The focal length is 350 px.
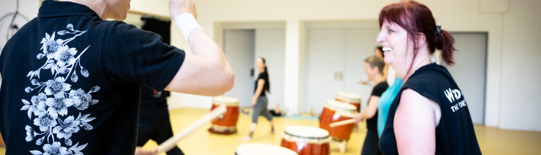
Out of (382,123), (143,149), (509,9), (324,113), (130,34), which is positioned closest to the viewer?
(130,34)

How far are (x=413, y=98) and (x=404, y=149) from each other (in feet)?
0.56

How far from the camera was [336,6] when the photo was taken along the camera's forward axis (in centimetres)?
753

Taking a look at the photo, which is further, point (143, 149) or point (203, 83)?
point (143, 149)

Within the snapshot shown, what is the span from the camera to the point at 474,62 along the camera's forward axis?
7.31 meters

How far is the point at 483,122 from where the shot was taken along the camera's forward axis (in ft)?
24.2

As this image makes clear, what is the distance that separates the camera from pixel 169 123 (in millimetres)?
3211

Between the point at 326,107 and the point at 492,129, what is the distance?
14.1ft

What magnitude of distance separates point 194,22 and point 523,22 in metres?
7.60

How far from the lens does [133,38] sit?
2.68ft

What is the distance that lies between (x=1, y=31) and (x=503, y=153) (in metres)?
7.08

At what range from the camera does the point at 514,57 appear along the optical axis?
22.0 ft

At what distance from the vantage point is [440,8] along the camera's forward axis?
23.1 ft

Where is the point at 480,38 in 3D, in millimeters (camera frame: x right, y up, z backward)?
(4295, 793, -7199)

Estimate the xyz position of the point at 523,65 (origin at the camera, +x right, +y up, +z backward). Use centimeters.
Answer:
(482, 23, -672)

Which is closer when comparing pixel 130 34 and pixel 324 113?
pixel 130 34

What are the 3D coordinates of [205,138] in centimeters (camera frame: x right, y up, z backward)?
(-99, -93, -536)

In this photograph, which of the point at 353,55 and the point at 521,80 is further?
the point at 353,55

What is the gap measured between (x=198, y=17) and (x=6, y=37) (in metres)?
4.19

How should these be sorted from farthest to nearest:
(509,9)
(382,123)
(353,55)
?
(353,55), (509,9), (382,123)

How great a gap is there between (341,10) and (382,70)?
13.7 feet

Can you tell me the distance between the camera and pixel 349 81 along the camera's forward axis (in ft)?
26.8

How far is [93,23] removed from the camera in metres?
0.86
